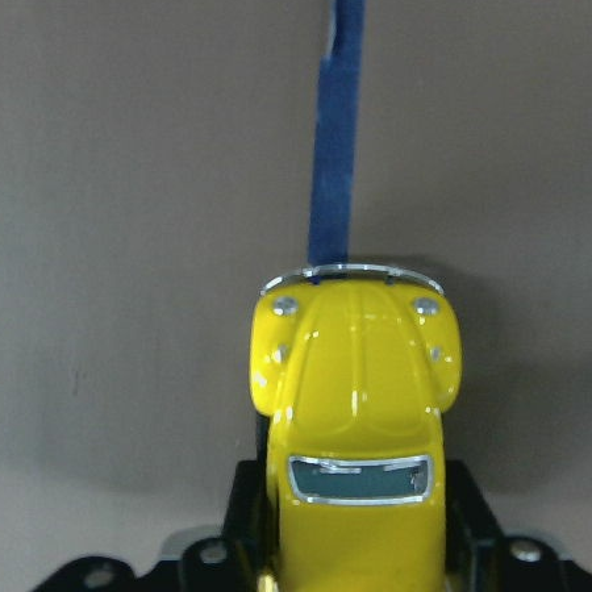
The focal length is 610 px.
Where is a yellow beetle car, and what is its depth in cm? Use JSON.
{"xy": [355, 367], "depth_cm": 12.7}
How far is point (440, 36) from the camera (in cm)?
14.8
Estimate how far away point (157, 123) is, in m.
0.151
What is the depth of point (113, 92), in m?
0.150
